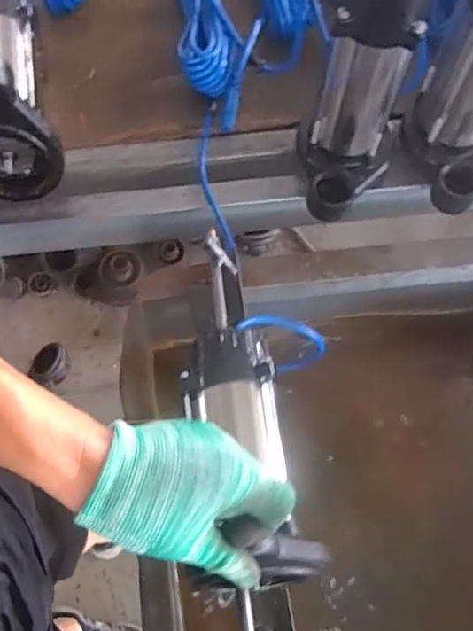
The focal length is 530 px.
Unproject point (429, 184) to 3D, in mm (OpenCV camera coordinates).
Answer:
(240, -138, 777)

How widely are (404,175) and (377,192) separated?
3.9 cm

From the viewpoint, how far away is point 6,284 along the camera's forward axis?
151.0cm

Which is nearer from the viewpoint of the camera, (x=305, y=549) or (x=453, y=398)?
(x=305, y=549)

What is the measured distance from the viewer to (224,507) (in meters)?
0.287

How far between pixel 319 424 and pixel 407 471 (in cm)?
13.5

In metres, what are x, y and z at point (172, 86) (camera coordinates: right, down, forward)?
(-0.091, -0.270, 0.834)

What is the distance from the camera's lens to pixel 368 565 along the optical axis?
0.676 metres

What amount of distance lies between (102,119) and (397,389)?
532mm

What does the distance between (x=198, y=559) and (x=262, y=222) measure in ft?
1.835

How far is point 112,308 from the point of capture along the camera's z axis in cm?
151.5

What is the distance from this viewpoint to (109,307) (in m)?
1.517

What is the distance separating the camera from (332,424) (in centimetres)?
70.4

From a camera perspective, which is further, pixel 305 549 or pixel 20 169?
pixel 20 169

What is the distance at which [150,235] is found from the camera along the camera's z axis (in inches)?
30.43

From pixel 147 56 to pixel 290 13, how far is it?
0.195m

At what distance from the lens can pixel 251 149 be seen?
80.2 centimetres

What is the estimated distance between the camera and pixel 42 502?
0.540 m

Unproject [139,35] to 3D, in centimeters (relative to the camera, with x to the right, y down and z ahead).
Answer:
(-14.0, -34.5, 88.2)

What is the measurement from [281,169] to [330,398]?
0.991ft
